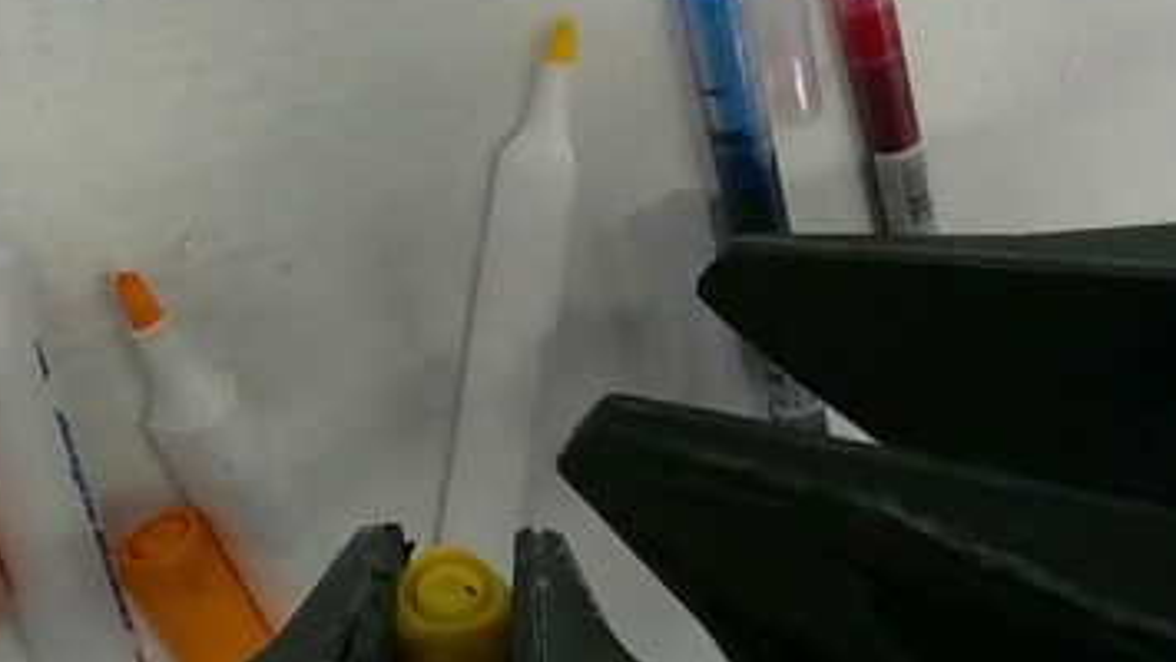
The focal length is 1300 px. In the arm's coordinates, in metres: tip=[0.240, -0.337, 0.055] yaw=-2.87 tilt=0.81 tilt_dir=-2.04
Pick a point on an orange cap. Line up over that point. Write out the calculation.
Orange cap: at (180, 577)
Spot straight below the gripper: (300, 429)
Offset right in the image ≈ -0.022 m
Offset up in the image ≈ -0.015 m
Image right, in the arm's axes = (cos(yaw), sin(yaw)) = (cos(-2.87), sin(-2.87)) = (-0.963, -0.268)
Image up, in the arm's axes = (-sin(yaw), cos(yaw)) = (0.268, -0.963)
Move = offset right × image right + offset up × image up = -0.022 × (-0.963, -0.268) + (-0.015) × (0.268, -0.963) = (0.017, 0.020) m
New position = tip + move = (0.240, -0.337) + (0.017, 0.020) = (0.257, -0.317) m
Distance to move = √(0.017² + 0.020²) = 0.026 m
Already lined up (within 0.02 m)? 0.026 ≥ 0.02, so no
